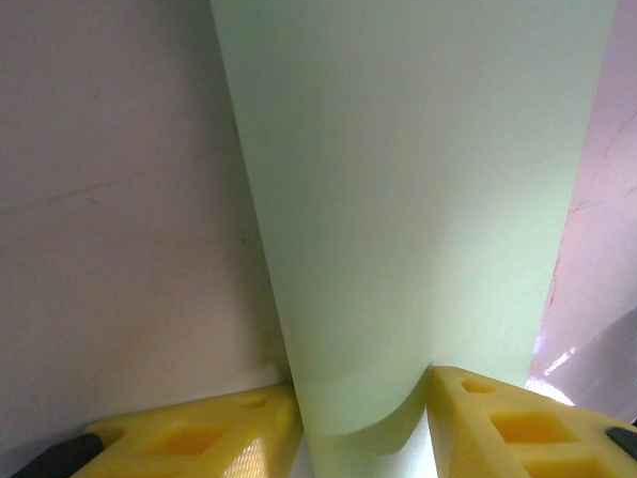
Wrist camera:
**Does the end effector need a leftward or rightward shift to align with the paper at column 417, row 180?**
Right.

